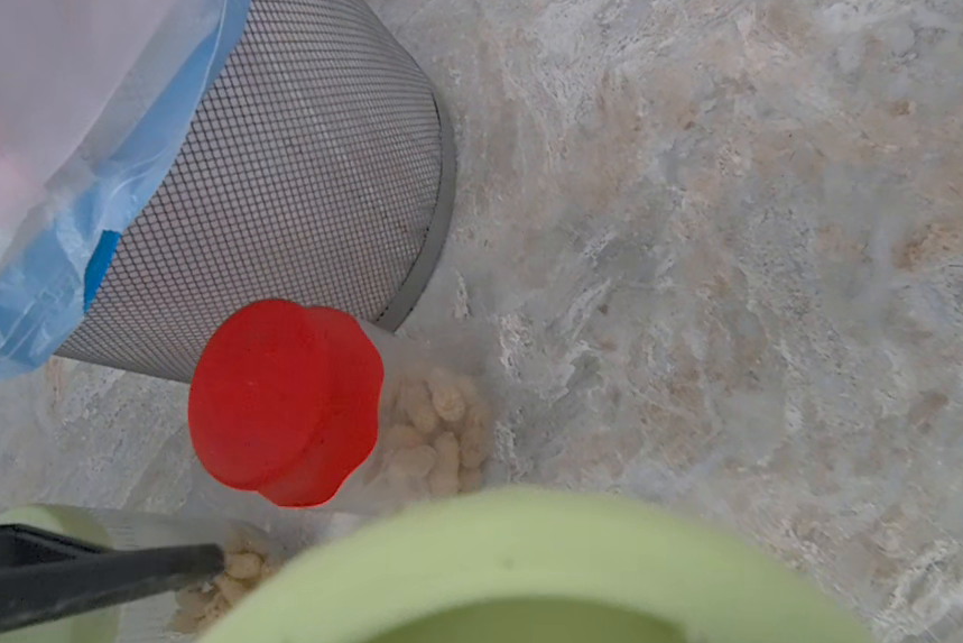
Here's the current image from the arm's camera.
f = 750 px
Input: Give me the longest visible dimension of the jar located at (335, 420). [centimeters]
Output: Around 13 centimeters.
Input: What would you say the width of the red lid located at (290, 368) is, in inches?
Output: Around 3 inches.
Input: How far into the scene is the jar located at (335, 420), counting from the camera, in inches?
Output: Around 10 inches.
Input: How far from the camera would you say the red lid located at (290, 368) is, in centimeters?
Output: Around 27 centimeters.
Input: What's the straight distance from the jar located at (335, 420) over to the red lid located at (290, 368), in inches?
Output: Around 1 inch.
